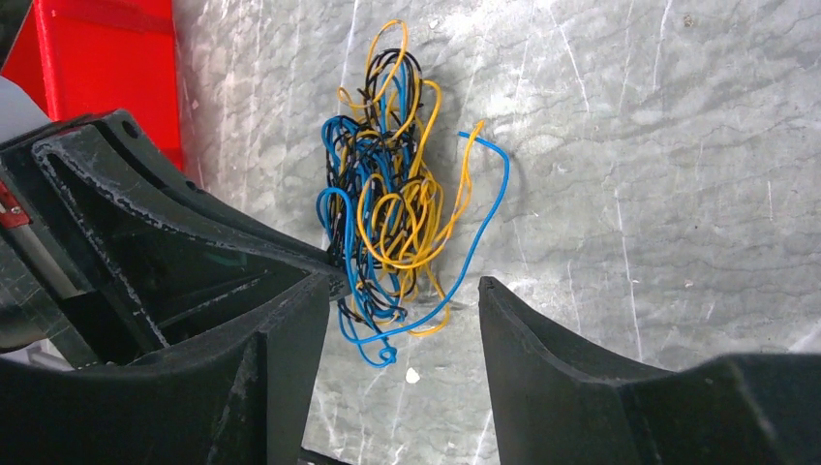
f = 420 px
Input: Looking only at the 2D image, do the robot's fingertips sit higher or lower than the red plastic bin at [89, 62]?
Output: In the 2D image, the robot's fingertips appear lower than the red plastic bin at [89, 62].
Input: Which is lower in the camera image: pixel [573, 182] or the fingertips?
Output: In the camera image, the fingertips appear lower than pixel [573, 182].
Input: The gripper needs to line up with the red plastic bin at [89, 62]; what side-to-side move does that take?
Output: The side offset from the fingertips to the red plastic bin works out to 20.0 cm to the left.
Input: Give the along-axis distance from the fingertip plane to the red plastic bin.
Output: In the gripper's forward direction, the gap from the tips to the red plastic bin measures 16.4 cm.
